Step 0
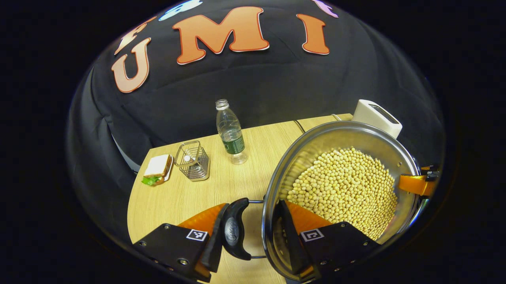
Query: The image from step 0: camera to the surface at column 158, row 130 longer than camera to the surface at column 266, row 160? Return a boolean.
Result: true
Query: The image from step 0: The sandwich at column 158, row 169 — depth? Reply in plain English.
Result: 36.9 centimeters.
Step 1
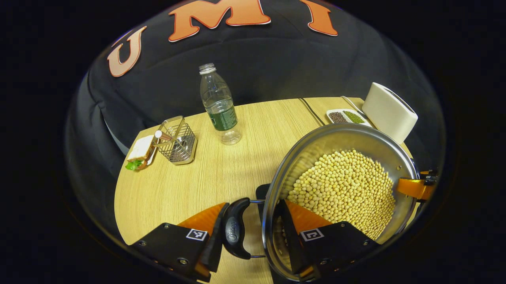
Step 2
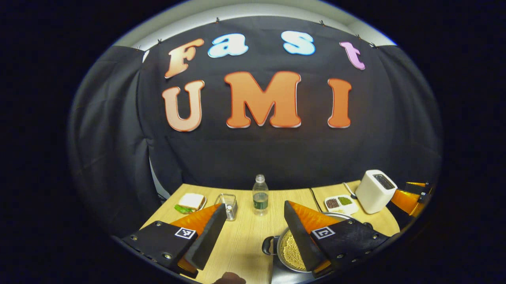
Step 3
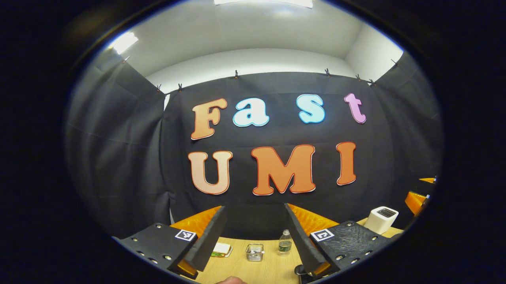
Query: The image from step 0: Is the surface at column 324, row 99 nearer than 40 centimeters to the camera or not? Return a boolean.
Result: false
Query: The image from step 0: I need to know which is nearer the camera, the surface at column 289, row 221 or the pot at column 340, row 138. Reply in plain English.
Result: Looks like the surface at column 289, row 221.
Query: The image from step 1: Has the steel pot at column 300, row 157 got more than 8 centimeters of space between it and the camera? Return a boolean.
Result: true
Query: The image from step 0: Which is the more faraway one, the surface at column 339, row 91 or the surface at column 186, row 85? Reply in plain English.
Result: I think the surface at column 339, row 91.
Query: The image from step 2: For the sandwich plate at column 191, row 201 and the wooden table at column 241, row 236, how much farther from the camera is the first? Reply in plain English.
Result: About 16.4 centimeters further away.
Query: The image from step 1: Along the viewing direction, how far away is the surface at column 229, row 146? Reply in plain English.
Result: That's 34.5 centimeters.
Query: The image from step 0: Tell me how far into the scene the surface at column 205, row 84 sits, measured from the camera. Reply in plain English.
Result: Roughly 46.0 centimeters from the viewpoint.
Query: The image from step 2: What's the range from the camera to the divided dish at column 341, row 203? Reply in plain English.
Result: It's about 42.1 centimeters away.
